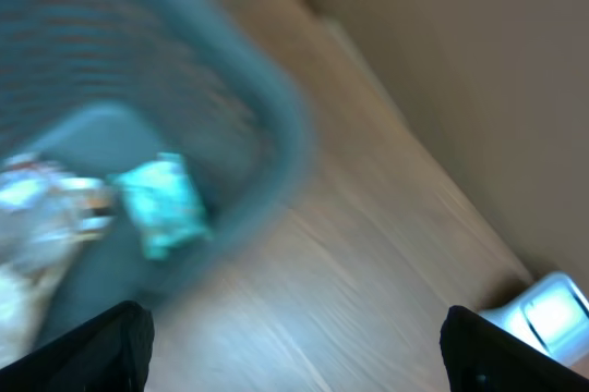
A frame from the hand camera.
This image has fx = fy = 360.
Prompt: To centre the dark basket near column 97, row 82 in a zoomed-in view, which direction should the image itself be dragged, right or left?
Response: right

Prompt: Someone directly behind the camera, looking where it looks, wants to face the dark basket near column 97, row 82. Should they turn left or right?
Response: left

